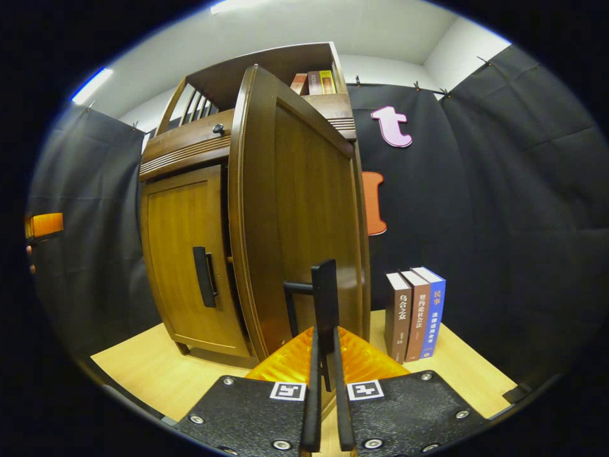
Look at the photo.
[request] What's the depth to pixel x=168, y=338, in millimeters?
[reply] 575 mm.
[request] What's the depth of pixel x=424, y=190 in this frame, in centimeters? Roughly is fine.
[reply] 80 cm.
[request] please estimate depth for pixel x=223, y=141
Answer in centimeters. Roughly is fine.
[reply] 38 cm.
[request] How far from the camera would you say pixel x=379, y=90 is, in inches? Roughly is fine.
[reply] 35 in.
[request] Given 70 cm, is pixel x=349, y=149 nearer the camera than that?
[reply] Yes.
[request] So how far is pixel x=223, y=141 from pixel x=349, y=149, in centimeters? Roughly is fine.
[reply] 27 cm.
